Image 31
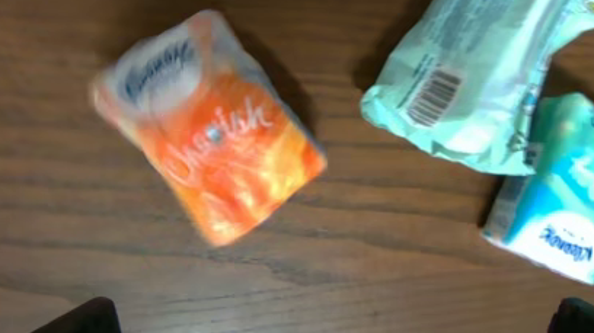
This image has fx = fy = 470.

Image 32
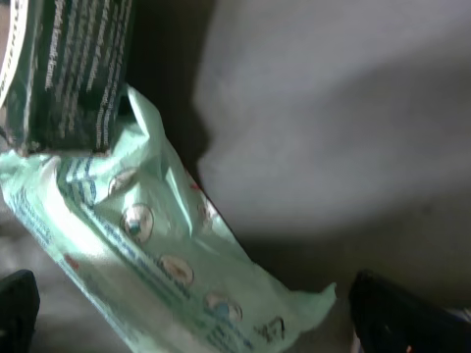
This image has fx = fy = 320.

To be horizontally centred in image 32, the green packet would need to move right.
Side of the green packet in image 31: right.
